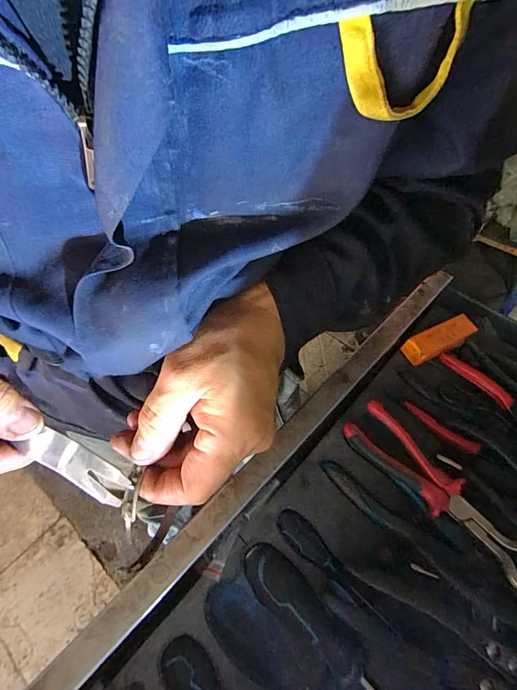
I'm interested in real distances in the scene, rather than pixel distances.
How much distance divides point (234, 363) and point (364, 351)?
215 millimetres

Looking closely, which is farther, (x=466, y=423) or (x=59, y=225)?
(x=466, y=423)

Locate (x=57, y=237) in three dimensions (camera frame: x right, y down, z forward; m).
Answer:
(-0.107, -0.057, 0.189)

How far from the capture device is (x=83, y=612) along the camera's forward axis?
3.343ft

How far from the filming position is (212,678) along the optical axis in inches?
9.67

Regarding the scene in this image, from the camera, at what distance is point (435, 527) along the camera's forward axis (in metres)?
0.295

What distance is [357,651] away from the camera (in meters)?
0.258

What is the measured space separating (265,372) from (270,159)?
115mm

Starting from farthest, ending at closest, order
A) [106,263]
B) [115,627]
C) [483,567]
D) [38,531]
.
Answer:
1. [38,531]
2. [483,567]
3. [115,627]
4. [106,263]

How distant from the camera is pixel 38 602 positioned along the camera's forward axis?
3.379 feet

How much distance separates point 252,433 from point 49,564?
1257 mm

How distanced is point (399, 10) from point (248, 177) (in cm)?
8.3

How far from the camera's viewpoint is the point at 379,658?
0.840 ft

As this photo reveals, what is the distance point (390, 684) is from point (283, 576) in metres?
0.096

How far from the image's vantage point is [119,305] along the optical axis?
18.0cm

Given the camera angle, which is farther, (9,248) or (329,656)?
(329,656)

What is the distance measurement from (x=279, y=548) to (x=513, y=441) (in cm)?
24.5

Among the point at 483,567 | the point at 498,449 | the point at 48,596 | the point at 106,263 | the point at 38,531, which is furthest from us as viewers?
the point at 38,531

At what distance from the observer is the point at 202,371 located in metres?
0.203

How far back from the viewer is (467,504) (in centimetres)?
29.3

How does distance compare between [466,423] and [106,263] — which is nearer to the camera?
[106,263]

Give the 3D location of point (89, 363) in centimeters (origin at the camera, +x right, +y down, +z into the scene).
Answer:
(-8.9, 1.0, 18.7)

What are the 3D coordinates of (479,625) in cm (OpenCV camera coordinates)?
(15.9, 20.2, 25.6)
